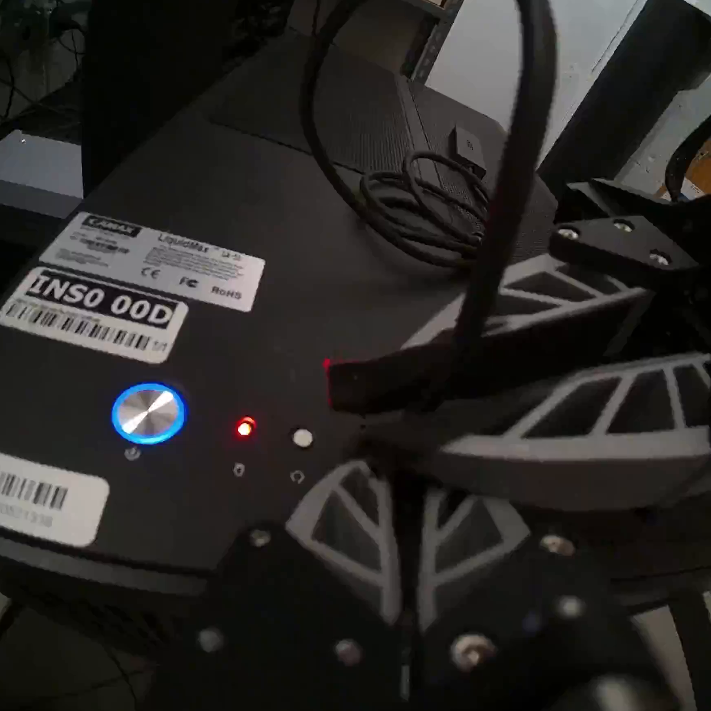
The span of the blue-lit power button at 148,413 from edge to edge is 1.8 centimetres.
